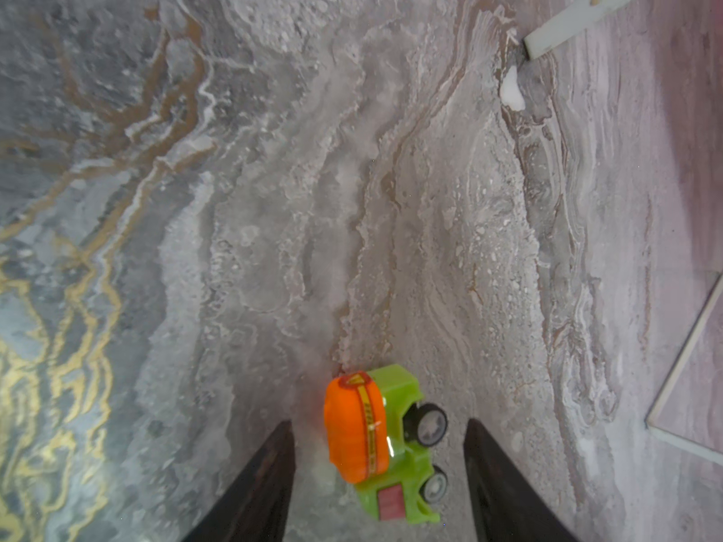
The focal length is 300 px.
**Question:** So how far away from us is point (501, 180) in this picture?
**Answer:** Approx. 153 millimeters

**Question:** what's the gap in depth from point (288, 301) to point (680, 471)
**Answer:** Approx. 165 millimeters

**Question:** Which one is deeper in the image, point (105, 448) or point (473, 207)?
**Answer:** Point (473, 207)

**Question:** Looking at this photo, what's the depth of point (92, 387)?
**Answer:** Approx. 87 millimeters

**Question:** How far into the scene is point (332, 449), counting from the camera?
**Answer:** Approx. 102 millimeters

**Question:** Compute the norm of the vector from point (288, 301) to point (92, 387).
**Answer:** Approx. 56 millimeters

**Question:** How far is point (332, 449) to point (501, 180)?
**Answer:** Approx. 138 millimeters

